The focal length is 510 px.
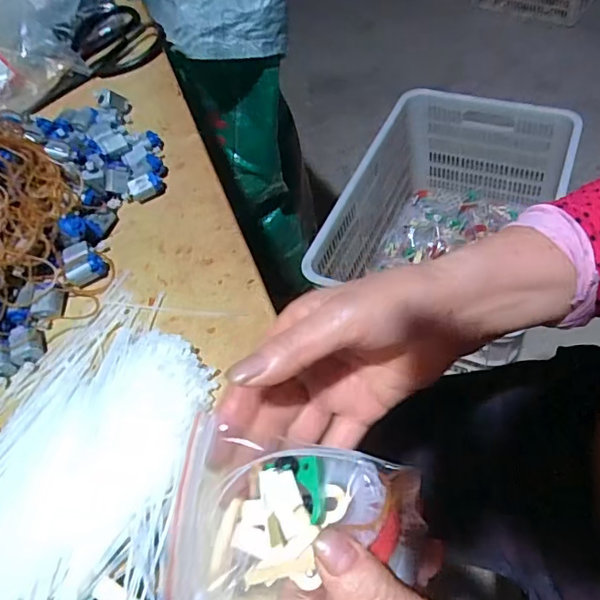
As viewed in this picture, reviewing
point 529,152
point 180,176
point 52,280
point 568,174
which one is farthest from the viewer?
point 529,152

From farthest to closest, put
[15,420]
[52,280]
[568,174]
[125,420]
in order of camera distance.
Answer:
[568,174], [52,280], [15,420], [125,420]

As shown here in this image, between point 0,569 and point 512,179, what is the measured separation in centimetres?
122.2

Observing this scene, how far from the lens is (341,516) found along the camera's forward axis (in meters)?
0.211

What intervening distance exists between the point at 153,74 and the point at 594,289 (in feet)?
1.676

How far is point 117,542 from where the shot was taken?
0.310m

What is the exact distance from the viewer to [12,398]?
39.4cm

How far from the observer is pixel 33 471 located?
13.38 inches

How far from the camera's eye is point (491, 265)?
0.263 metres

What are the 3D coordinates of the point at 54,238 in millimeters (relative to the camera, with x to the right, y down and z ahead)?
(-193, -52, 449)

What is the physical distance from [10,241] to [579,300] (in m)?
0.419

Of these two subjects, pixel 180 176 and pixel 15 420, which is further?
pixel 180 176

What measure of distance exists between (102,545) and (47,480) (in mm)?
53

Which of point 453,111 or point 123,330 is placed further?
point 453,111

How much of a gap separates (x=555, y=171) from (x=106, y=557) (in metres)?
1.185

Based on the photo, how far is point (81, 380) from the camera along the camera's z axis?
1.256 feet

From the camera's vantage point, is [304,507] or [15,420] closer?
[304,507]

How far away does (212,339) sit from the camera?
15.00 inches

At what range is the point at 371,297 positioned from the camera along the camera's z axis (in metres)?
0.235

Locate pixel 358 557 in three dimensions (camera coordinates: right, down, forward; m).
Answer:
(0.025, 0.100, 0.199)

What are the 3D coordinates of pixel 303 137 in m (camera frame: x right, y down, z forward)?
(0.023, -0.495, 1.525)

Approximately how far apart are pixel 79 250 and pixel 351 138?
51.92 inches

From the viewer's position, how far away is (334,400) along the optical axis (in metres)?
0.275
